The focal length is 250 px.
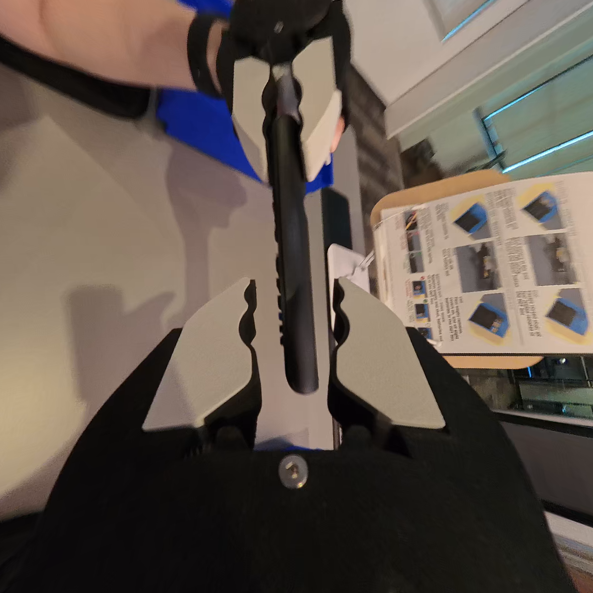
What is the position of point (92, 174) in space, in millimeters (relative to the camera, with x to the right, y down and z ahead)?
(-249, -149, 311)

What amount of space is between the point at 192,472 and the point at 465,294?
0.48 meters

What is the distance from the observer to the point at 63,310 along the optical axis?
27.4cm

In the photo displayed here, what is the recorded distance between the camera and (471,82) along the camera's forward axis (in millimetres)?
2452

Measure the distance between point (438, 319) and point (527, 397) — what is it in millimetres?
6216

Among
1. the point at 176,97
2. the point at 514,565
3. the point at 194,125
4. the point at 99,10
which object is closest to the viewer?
the point at 514,565

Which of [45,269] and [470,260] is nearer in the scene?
[45,269]

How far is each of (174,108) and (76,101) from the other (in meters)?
0.11

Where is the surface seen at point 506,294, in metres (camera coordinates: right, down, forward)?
(0.333, -0.003, 0.400)

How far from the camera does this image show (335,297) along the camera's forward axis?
119 mm

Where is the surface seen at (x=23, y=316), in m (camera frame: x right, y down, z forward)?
(-0.271, 0.020, 0.253)

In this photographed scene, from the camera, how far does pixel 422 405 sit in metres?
0.07

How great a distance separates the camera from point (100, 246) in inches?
12.00

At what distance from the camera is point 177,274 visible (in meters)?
0.36

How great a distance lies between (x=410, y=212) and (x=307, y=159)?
40.1 cm

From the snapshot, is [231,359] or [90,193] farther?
[90,193]

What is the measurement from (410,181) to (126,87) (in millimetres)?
3609

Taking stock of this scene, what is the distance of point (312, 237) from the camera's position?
57.6 centimetres

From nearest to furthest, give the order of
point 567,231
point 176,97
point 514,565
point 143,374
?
point 514,565
point 143,374
point 176,97
point 567,231

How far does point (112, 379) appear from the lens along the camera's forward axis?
29.2 centimetres

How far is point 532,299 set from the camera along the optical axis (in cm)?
38.5

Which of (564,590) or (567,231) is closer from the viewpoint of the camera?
(564,590)

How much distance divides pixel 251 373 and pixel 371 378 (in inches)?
1.40
